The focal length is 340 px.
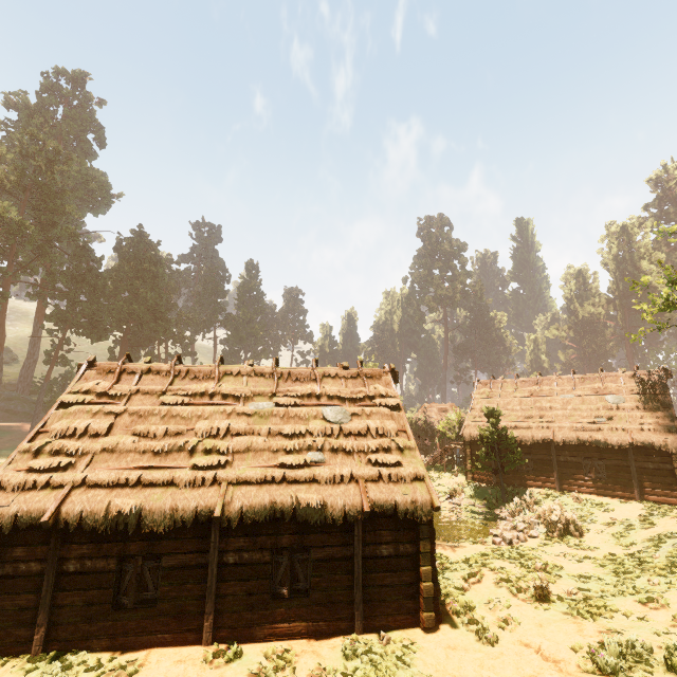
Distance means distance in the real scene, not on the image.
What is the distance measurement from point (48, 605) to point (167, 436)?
465cm

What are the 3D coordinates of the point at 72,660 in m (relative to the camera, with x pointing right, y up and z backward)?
(-6.34, -7.68, -8.07)

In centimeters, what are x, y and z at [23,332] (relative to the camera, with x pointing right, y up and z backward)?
(-7333, 136, -7888)

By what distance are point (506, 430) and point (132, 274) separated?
49361mm

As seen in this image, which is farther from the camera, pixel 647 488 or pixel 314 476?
pixel 647 488

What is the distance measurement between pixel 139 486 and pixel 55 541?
219 cm

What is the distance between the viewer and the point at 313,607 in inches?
368

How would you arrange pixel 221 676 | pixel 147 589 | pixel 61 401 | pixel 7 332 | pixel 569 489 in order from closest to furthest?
pixel 221 676 < pixel 147 589 < pixel 61 401 < pixel 569 489 < pixel 7 332

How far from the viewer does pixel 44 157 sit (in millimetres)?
43406

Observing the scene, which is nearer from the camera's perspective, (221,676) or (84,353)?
(221,676)

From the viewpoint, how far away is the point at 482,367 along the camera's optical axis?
76.8m

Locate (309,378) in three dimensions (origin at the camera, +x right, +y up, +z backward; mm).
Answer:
(-1207, -1646, -14047)

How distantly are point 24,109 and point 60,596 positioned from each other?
7337cm

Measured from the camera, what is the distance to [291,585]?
949cm

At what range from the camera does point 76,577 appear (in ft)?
28.7

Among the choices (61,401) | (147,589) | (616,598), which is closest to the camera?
(147,589)

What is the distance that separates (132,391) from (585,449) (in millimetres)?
25693

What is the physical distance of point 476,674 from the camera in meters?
7.76

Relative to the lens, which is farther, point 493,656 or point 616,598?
point 616,598

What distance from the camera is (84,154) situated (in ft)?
199

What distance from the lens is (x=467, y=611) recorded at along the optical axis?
396 inches

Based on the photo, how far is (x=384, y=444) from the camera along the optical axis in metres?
11.4

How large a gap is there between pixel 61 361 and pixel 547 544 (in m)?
54.4
